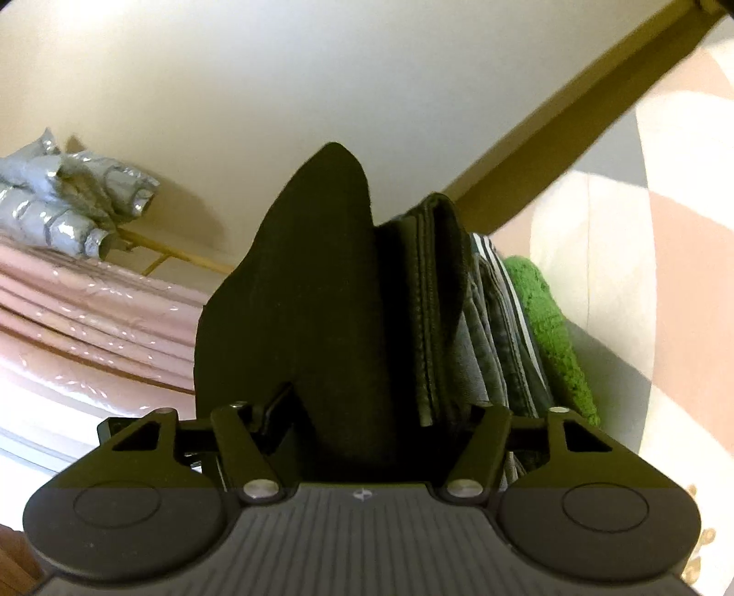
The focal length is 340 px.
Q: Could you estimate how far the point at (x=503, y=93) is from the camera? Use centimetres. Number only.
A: 88.4
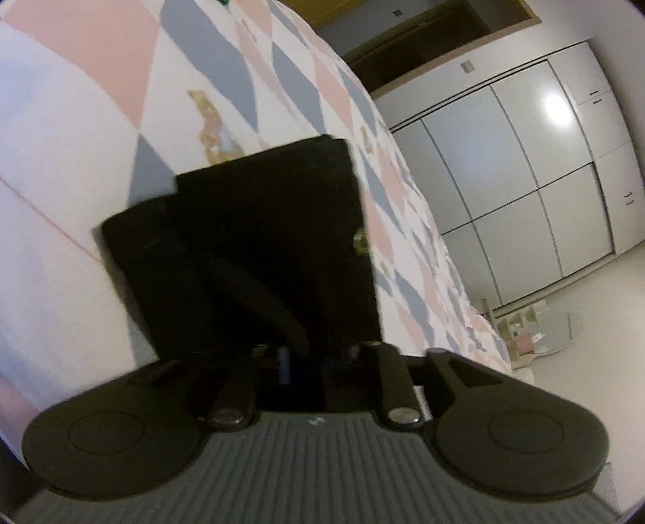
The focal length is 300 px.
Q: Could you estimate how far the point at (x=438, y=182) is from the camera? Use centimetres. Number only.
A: 202.2
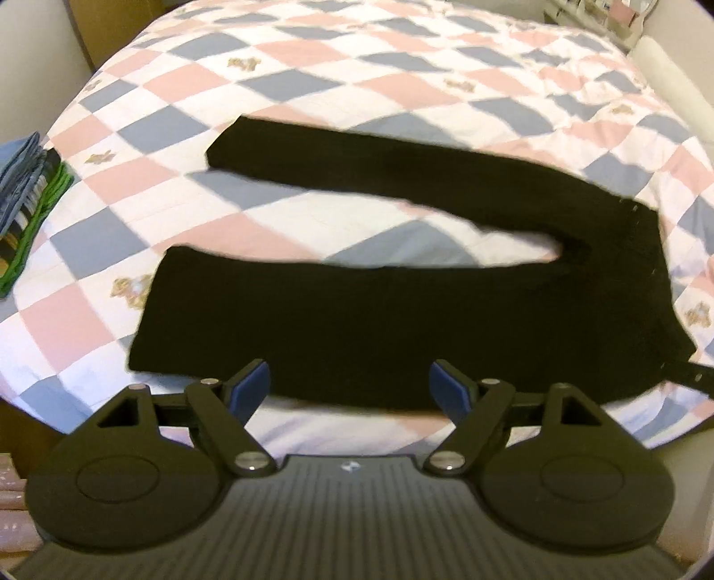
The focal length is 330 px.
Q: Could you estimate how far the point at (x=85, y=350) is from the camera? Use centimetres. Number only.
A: 30.7
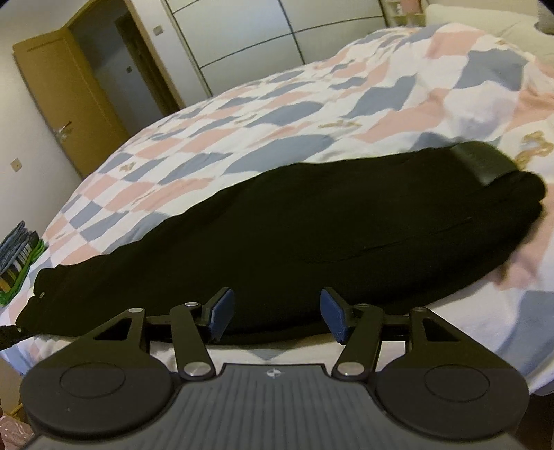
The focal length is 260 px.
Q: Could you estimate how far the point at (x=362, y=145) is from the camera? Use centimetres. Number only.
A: 35.7
